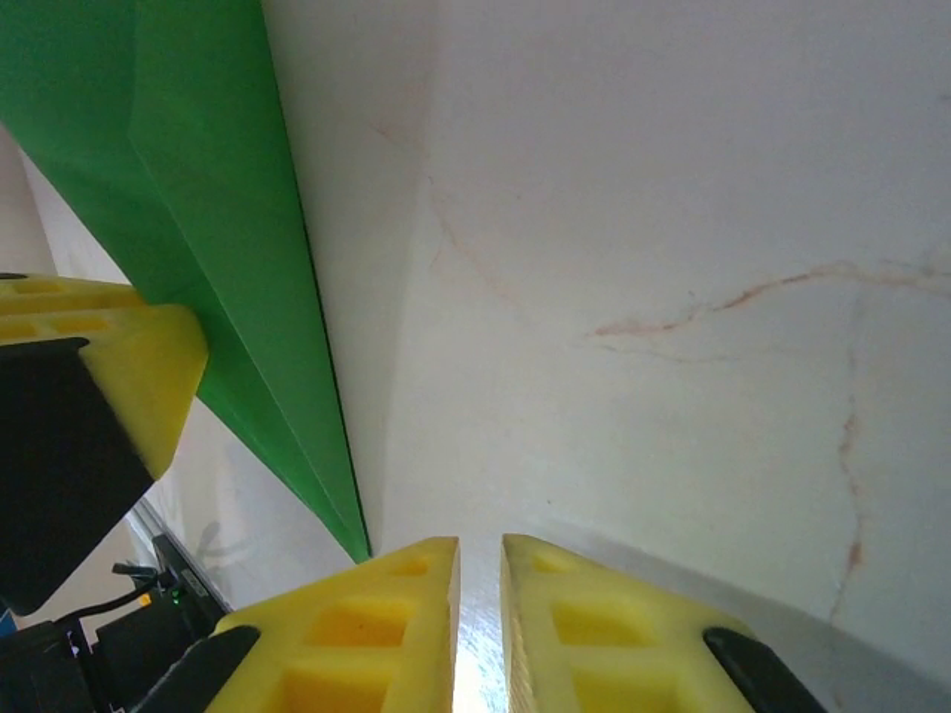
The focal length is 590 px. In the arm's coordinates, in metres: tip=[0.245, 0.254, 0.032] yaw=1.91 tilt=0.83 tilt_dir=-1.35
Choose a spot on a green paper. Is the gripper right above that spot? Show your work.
Green paper: pixel (143, 104)
Going straight down, the gripper lands at: (568, 509)
Offset right in the image: about -0.084 m
Offset up in the image: about 0.070 m
Image right, in the arm's axes = (cos(yaw), sin(yaw)) = (cos(1.91), sin(1.91)) = (-0.333, 0.943)
Image up, in the arm's axes = (-sin(yaw), cos(yaw)) = (-0.943, -0.333)
Move = offset right * image right + offset up * image up = -0.084 * (-0.333, 0.943) + 0.070 * (-0.943, -0.333) = (-0.038, -0.103) m
Target = tip + move = (0.245, 0.254) + (-0.038, -0.103) = (0.207, 0.151) m
Distance to move = sqrt((-0.038)^2 + (-0.103)^2) = 0.110 m
Lined up (within 0.02 m)? 0.110 >= 0.02, so no
